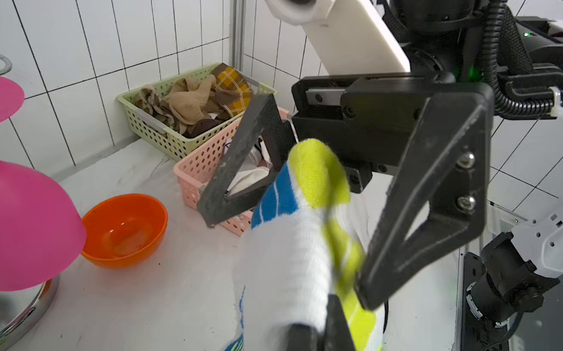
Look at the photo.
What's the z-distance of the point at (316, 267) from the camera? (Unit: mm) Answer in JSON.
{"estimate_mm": 91}
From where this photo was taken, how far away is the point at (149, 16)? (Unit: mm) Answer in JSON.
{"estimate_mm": 595}
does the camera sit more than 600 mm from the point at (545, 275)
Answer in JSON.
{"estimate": false}
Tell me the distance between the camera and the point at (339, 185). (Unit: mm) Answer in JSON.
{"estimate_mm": 123}
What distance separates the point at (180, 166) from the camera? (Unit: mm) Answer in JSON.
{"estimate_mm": 507}
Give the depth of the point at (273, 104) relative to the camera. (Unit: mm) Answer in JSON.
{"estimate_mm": 180}
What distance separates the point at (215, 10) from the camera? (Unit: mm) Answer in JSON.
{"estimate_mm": 734}
